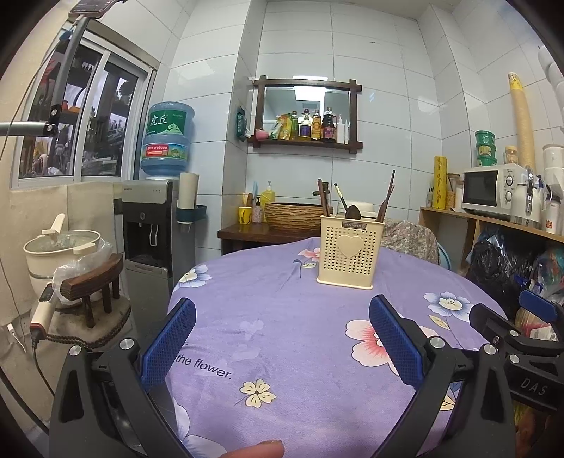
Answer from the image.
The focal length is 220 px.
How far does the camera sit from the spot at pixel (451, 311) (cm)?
Maybe 32 cm.
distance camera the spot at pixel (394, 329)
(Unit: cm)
Its depth is about 8 cm.
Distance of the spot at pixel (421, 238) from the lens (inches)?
Approximately 37 in.
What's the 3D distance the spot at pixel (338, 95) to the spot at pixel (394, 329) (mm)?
Straight line: 1632 mm.
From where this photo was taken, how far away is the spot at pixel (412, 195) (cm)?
Around 134 cm.
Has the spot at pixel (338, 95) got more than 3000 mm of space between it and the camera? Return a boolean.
false
